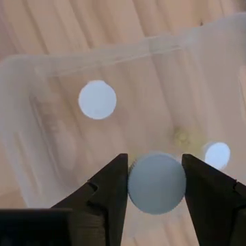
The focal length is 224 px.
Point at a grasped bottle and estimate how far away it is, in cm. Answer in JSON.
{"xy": [157, 182], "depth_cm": 9.2}
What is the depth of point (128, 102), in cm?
22.9
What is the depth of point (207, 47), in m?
0.245
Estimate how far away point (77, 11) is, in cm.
20.2
